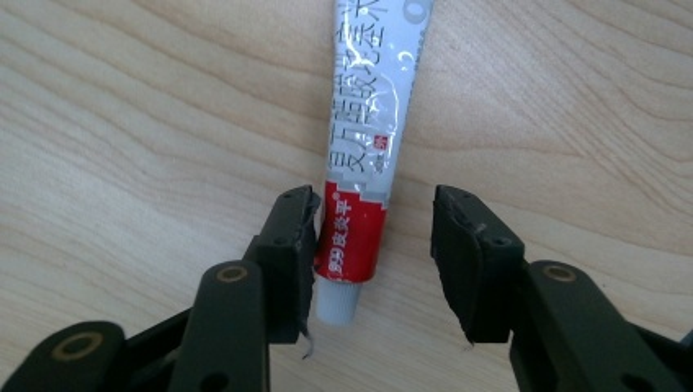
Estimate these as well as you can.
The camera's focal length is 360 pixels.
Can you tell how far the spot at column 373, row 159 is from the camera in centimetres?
approximately 9.7 cm
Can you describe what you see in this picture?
A silver and red tube with a white cap and Chinese writing lies on a light wood-grain surface, with my two black gripper fingers open on either side of its lower end.
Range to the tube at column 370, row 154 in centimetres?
approximately 9.7 cm
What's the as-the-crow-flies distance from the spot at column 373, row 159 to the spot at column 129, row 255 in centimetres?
approximately 9.3 cm
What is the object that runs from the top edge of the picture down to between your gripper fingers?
It is a squeeze tube, like one for ointment or cream.
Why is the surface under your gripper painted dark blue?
It isn't dark blue; it is a light, pale brown wood-grain surface.
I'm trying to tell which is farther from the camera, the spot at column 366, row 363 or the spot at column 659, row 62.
the spot at column 366, row 363
